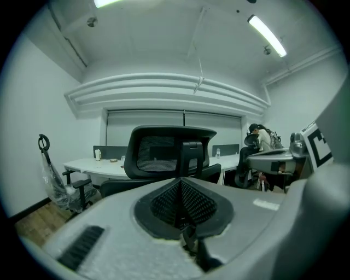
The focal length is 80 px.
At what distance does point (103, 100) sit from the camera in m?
1.312

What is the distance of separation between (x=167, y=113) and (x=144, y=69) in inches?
44.48

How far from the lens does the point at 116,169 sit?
0.843 m

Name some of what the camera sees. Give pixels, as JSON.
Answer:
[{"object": "chair", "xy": [170, 156]}]

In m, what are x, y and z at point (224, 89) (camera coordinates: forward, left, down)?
(1.147, -0.821, -0.850)

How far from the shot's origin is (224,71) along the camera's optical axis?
1601mm

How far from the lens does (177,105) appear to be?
1548mm

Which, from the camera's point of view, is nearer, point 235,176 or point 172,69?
point 235,176

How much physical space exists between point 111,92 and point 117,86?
1.145 feet

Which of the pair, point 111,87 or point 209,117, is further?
point 209,117

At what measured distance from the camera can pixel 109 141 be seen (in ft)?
4.874

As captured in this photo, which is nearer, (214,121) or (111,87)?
(111,87)

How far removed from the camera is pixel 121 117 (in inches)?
60.60

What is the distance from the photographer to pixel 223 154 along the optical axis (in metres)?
1.511

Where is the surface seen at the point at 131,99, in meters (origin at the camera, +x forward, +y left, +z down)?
(1.419, 0.891, -0.778)

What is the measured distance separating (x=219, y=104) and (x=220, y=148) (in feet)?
3.267

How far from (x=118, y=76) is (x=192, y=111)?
1508mm

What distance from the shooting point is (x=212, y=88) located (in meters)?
1.246
